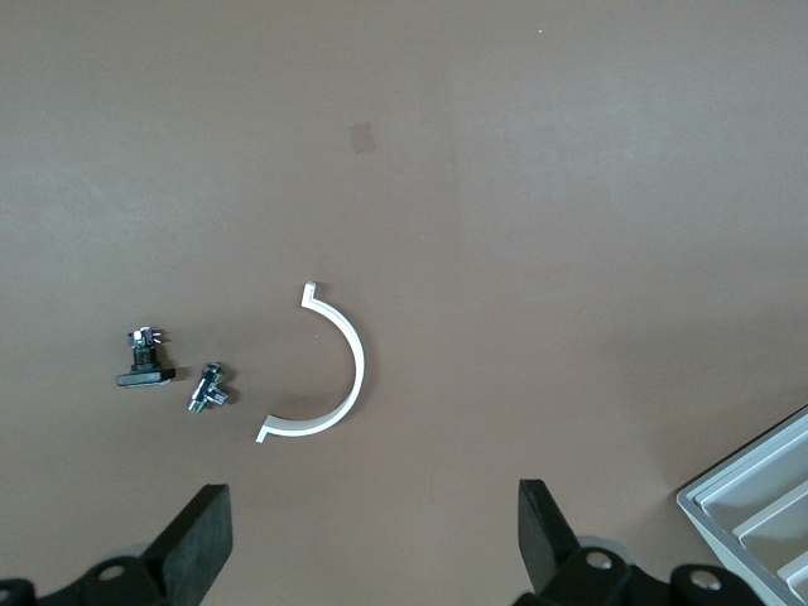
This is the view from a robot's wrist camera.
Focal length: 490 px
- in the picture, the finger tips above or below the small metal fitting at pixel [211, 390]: below
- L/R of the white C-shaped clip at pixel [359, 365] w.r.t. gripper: left
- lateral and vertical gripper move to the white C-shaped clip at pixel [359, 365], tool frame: 45 mm left and 36 mm down
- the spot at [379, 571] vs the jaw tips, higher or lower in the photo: lower
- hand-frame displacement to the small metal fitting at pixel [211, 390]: 215 mm left, 66 mm down and 389 mm forward
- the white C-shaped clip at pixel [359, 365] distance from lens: 552 mm
